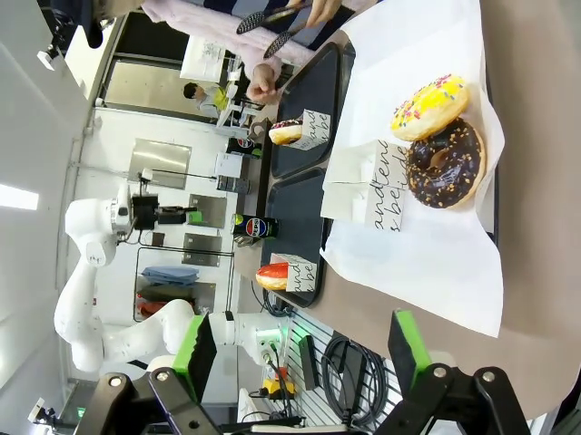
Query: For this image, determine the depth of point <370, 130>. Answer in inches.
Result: roughly 17.6 in
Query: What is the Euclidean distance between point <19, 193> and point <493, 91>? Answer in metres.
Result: roughly 2.635 m
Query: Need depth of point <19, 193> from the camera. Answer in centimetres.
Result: roughly 178.0 cm
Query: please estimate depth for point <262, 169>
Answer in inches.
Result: roughly 36.7 in
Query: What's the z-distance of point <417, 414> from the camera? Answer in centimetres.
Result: roughly 7.0 cm
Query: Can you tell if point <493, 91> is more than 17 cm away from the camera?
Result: yes
